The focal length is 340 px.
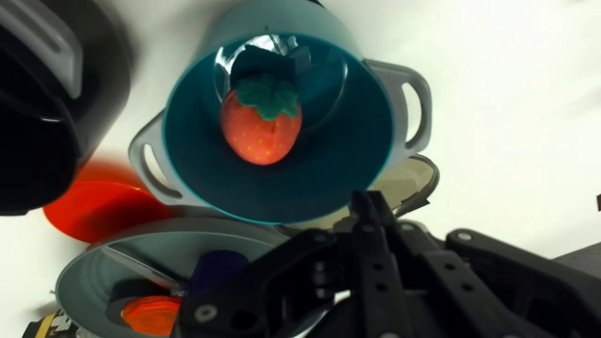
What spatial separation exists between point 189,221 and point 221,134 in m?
0.08

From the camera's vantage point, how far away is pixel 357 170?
20.1 cm

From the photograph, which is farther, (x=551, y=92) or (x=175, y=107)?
(x=551, y=92)

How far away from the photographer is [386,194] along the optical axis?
309 millimetres

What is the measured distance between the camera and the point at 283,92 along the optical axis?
0.20 m

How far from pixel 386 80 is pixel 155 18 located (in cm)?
14.3

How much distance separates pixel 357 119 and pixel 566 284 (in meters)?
0.14

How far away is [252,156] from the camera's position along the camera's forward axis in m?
0.20

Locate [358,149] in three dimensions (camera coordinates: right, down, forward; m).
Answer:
(0.034, -0.012, 0.206)

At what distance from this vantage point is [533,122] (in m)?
0.27

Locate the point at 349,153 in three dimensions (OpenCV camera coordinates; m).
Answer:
(0.030, -0.010, 0.214)

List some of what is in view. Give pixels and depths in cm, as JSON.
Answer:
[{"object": "toy strawberry", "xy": [261, 141], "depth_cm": 19.8}, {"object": "white table", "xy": [507, 94], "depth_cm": 25.4}, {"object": "lid", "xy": [408, 180], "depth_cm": 30.1}, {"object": "grey dish", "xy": [87, 281], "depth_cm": 32.9}, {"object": "blue pot", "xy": [338, 155], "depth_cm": 22.2}]

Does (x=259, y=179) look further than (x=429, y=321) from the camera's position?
Yes

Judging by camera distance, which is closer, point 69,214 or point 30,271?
point 69,214

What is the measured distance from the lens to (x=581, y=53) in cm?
23.6

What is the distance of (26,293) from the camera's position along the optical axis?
1.226ft

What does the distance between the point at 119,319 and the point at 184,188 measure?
0.25 m

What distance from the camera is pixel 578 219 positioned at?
0.35m
